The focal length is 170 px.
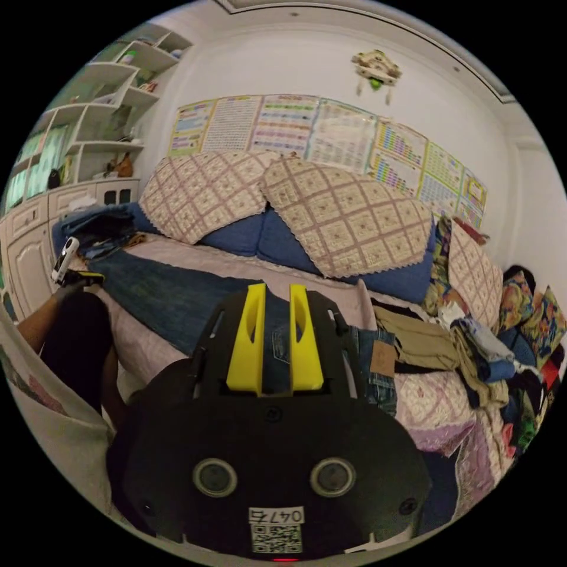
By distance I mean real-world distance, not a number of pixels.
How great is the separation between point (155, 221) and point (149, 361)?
121.8 centimetres

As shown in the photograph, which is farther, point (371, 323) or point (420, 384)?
point (371, 323)

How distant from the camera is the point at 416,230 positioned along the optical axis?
928 millimetres

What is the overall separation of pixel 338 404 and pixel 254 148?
188.9 centimetres

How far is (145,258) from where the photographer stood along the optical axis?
77.1 centimetres

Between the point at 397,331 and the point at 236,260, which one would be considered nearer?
the point at 397,331

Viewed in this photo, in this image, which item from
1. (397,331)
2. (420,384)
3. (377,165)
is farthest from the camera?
(377,165)

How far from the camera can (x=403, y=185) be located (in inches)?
47.45

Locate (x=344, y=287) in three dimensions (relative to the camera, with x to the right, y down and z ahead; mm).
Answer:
(373, 4, 1006)

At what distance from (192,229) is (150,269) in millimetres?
483

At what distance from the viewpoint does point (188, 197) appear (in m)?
1.036

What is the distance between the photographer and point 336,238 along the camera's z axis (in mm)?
978

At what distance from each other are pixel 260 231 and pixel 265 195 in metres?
0.262

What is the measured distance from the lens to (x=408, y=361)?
19.75 inches

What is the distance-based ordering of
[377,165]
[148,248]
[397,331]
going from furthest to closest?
[377,165]
[148,248]
[397,331]

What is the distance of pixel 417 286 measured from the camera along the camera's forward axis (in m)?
0.990

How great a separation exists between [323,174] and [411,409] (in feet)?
4.394

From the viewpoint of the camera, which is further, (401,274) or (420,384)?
(401,274)

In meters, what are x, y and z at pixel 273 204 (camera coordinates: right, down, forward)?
(-0.084, -0.562, 1.058)

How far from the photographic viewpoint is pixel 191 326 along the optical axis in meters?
0.504

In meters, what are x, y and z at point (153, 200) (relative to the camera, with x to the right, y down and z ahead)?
(-1.160, -0.754, 1.066)

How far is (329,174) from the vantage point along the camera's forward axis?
3.146 feet

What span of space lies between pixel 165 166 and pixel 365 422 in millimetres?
1966
